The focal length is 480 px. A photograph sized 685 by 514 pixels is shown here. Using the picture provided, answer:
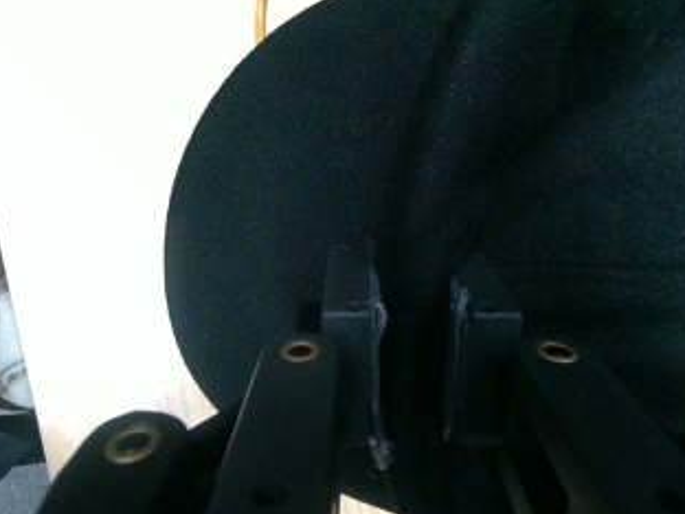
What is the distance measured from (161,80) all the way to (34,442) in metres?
0.375

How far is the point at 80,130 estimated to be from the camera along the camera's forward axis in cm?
34.8

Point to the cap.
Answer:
(593, 159)

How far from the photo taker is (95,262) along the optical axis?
352 millimetres

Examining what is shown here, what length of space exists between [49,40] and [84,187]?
0.106m

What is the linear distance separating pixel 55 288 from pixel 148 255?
68 mm

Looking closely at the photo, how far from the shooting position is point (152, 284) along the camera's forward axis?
0.359 meters

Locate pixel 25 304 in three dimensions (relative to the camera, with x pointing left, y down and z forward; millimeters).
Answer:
(227, 34, 345)

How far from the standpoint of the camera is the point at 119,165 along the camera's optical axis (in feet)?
1.161

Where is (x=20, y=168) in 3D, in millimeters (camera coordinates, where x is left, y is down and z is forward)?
(228, -63, 342)

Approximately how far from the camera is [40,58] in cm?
34.1

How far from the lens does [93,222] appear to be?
13.84 inches

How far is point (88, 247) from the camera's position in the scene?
0.351m

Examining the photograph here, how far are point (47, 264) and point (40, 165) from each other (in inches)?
2.79

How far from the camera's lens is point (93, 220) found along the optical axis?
0.351 metres
